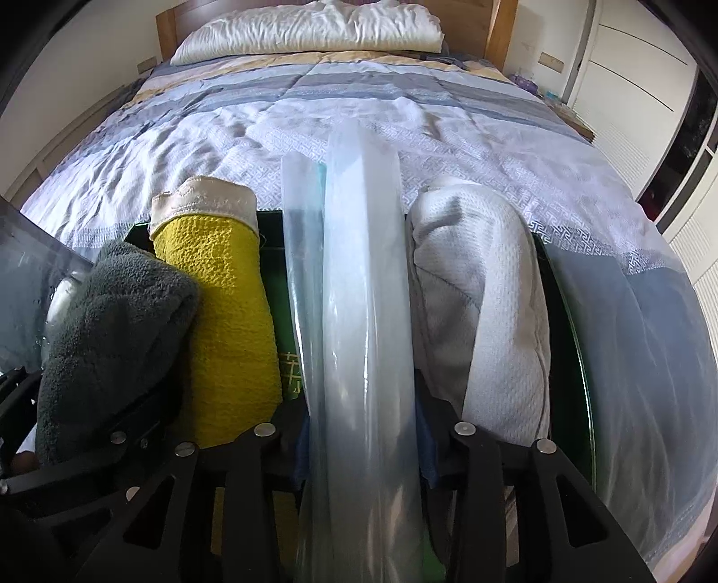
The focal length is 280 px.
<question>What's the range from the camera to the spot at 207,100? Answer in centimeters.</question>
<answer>39.4</answer>
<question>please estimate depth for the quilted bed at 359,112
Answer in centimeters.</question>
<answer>29.9</answer>
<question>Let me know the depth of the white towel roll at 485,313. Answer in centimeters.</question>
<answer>9.5</answer>
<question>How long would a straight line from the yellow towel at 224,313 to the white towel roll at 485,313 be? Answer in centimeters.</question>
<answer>10.4</answer>
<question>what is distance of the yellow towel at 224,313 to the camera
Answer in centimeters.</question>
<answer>10.8</answer>
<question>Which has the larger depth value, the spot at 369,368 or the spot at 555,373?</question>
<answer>spot at 555,373</answer>
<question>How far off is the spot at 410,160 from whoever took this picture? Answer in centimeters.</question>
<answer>22.8</answer>
